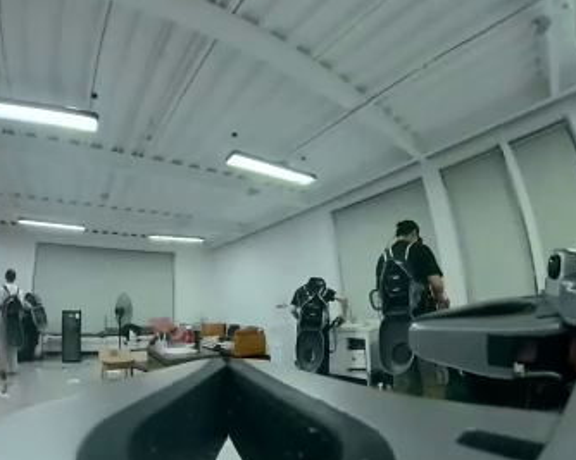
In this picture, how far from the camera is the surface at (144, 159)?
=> I'd say 2.73 metres.
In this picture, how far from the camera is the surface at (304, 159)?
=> I'd say 3.49 metres.
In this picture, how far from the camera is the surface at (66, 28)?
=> I'd say 1.07 metres.
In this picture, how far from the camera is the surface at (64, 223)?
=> I'd say 3.53 metres.
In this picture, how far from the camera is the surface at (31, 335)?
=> I'd say 3.28 metres.
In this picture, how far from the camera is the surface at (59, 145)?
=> I'd say 2.06 metres.
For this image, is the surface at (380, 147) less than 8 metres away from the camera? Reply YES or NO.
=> YES
